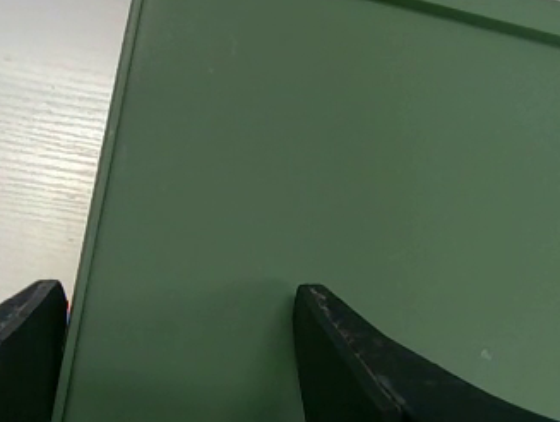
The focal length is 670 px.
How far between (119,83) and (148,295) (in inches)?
1.87

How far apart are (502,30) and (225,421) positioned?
4.50 inches

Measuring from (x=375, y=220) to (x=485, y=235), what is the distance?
28mm

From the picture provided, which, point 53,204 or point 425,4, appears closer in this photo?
point 425,4

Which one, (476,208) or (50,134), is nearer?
(476,208)

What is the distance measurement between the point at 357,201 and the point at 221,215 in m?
0.03

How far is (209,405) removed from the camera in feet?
0.46

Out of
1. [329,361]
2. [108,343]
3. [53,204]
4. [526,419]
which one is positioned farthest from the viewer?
[53,204]

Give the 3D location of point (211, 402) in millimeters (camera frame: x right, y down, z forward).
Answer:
(-15, 41, 141)

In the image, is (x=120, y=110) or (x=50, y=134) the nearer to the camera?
(x=120, y=110)

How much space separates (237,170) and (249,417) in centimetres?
5.4

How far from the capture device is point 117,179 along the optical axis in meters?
0.14

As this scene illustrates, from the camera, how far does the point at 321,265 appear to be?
0.15 metres

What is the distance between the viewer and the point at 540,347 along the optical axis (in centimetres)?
16.5

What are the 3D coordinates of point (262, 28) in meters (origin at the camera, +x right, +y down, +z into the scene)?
(-0.004, -0.042, 0.156)

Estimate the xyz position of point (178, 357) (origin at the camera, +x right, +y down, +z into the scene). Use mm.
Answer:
(-22, 31, 141)

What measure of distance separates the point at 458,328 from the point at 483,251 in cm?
1.9

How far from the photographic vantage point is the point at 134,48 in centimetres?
14.9

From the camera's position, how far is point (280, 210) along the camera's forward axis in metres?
0.15

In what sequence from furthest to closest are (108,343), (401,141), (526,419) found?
(401,141), (108,343), (526,419)

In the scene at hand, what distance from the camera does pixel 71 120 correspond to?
35.9 centimetres

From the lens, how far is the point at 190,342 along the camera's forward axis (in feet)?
0.47

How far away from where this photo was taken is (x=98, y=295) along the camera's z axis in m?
0.14
